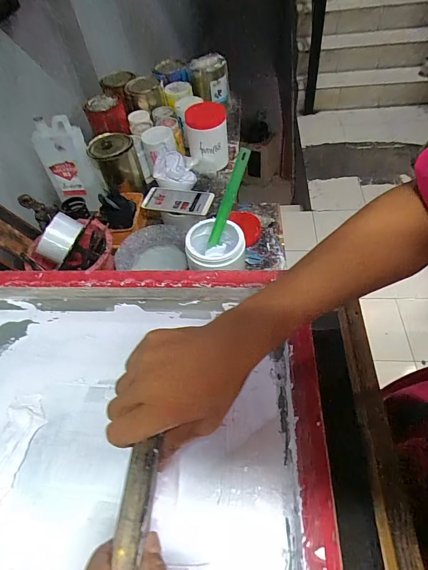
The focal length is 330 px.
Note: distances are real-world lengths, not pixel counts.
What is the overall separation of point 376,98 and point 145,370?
112.12 inches

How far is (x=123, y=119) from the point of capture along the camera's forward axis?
0.91 metres

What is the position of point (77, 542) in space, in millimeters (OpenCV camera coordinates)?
(-127, 240, 309)

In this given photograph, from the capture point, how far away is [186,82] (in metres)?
0.96

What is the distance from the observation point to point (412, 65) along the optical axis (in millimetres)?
2154

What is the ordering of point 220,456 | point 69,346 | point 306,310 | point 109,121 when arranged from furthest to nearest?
point 109,121, point 69,346, point 220,456, point 306,310

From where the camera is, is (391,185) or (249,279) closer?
(249,279)

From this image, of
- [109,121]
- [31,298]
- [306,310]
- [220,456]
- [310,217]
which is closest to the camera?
[306,310]

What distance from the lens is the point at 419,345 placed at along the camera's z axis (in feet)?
4.43

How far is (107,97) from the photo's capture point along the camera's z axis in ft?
2.99

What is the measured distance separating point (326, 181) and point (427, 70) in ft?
3.36

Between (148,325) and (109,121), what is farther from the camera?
(109,121)

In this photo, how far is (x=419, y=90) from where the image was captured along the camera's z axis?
2215 mm

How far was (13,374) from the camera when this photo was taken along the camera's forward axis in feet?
1.35

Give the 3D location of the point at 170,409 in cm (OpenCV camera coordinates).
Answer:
(-3.2, 9.4, 25.0)

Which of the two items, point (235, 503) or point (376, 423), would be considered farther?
point (376, 423)

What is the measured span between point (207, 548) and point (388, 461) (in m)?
0.19

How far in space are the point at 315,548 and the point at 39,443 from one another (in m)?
0.29

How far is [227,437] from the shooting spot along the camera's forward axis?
350 mm

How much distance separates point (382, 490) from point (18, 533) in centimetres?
35.0

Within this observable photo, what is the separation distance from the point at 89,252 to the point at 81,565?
468mm

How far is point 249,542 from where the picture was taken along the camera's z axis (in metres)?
0.30

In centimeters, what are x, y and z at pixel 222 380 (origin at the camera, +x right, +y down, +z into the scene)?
(0.7, 7.6, 26.2)
